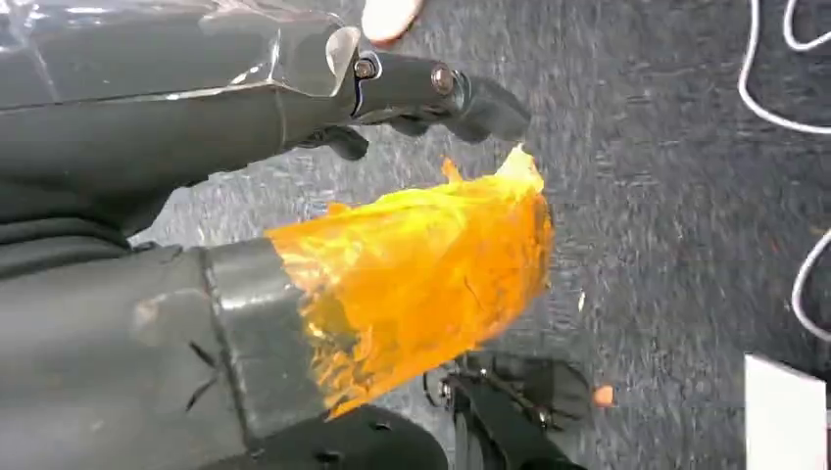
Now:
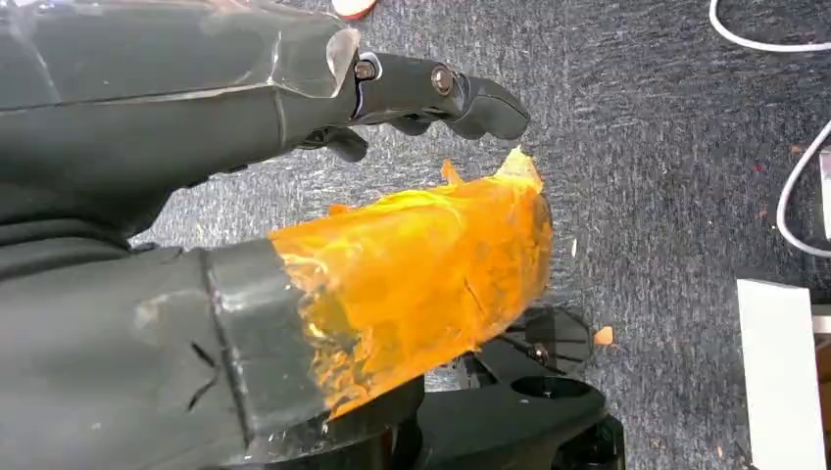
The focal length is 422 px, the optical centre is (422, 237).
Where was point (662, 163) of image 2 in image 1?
[679, 227]
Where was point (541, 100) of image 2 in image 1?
[562, 148]
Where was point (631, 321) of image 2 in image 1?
[633, 384]
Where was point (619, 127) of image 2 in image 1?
[638, 186]
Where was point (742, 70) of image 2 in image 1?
[767, 144]
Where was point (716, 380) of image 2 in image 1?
[716, 456]
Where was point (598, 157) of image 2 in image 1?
[614, 212]
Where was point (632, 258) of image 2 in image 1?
[640, 320]
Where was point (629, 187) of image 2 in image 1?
[643, 247]
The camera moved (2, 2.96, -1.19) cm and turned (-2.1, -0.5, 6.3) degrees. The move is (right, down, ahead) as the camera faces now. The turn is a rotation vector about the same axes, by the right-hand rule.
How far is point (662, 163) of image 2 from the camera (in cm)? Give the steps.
In image 1: (679, 227)
Lens distortion: small
Without the rotation = (679, 227) rotated by (2.1, 0.5, -6.3) degrees = (681, 183)
Shift in y = 183 - 163 = 20 px
Pixels from centre = 183 - 237 = -54 px
Depth = (focal length · move down - pixels from centre · move ahead) / shift = (422 · 2.96 - (-54) · (-1.19)) / 20 = (1249.12 - 64.26) / 20 = 1184.86 / 20 = 59.2 cm
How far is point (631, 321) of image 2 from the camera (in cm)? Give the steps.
In image 1: (633, 384)
Lens distortion: small
Without the rotation = (633, 384) rotated by (2.1, 0.5, -6.3) degrees = (649, 344)
Shift in y = 344 - 321 = 23 px
Pixels from centre = 344 - 237 = 107 px
Depth = (focal length · move down - pixels from centre · move ahead) / shift = (422 · 2.96 - 107 · (-1.19)) / 23 = (1249.12 - (-127.33)) / 23 = 1376.45 / 23 = 59.8 cm
